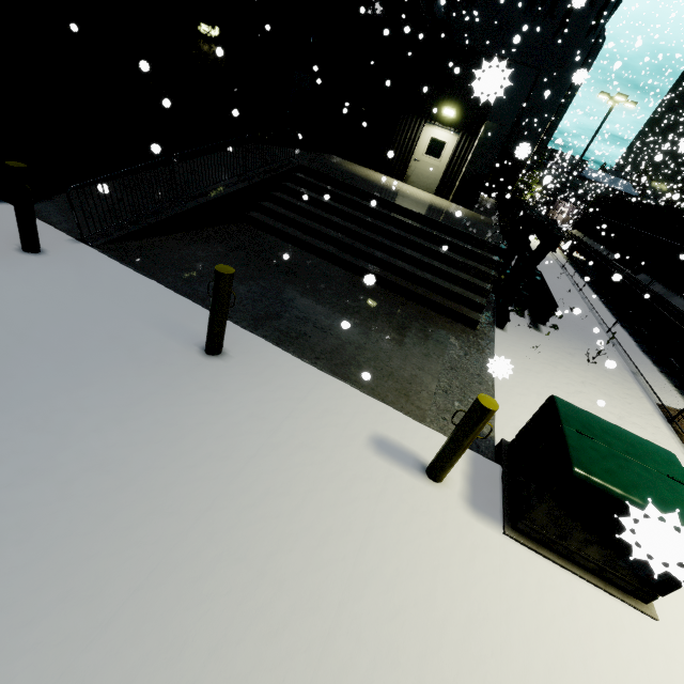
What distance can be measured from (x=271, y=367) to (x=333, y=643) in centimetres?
289

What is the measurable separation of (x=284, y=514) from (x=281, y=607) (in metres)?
0.67

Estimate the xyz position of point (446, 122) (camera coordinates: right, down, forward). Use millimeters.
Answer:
(4270, -9001, 14016)

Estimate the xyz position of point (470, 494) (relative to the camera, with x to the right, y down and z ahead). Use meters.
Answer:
(1.42, 1.67, 3.76)

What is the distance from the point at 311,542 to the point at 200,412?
1.69 meters

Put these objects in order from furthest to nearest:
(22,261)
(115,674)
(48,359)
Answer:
(22,261) → (48,359) → (115,674)

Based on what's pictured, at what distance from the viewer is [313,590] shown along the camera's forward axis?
8.36ft

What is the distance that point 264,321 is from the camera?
5449 millimetres

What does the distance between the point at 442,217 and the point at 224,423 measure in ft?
30.6

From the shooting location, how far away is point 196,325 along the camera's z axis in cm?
468

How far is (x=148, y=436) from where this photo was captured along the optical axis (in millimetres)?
3148

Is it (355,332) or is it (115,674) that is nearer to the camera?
(115,674)

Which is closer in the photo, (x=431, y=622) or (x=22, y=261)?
(x=431, y=622)

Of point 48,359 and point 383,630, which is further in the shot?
point 48,359

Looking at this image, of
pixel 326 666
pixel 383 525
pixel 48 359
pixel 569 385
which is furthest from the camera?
pixel 569 385

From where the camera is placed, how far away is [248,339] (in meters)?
4.80

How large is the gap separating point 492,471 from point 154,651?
3639 mm

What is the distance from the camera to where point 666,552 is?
93 cm

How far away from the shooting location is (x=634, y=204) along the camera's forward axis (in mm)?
17156

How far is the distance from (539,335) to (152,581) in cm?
978

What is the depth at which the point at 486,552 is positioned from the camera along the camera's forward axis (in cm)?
325

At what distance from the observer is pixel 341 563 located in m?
2.76

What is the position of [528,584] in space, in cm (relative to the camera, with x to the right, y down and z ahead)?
(169, 220, 311)
